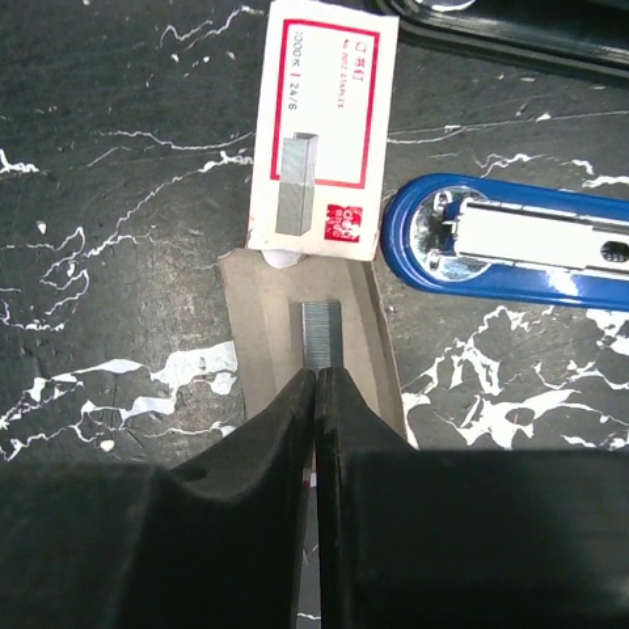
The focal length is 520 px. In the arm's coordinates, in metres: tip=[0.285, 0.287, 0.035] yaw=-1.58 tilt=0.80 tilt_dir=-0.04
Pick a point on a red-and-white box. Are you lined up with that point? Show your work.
Red-and-white box: pixel (328, 64)
Going straight down, the gripper lands at: (317, 369)
Gap right in the image: about 0.002 m
Gap up in the image: about 0.087 m
Image right, in the arm's axes = (cos(yaw), sin(yaw)) = (cos(-1.58), sin(-1.58)) = (-0.009, -1.000)
Image up, in the arm's axes = (-sin(yaw), cos(yaw)) = (1.000, -0.009)
Move = gap right * image right + gap up * image up = 0.002 * (-0.009, -1.000) + 0.087 * (1.000, -0.009) = (0.087, -0.003) m
Goal = tip + move = (0.285, 0.287) + (0.087, -0.003) = (0.372, 0.284) m
Length of the move = sqrt(0.087^2 + (-0.003)^2) = 0.087 m
Lined up (within 0.02 m)? 0.087 >= 0.02, so no
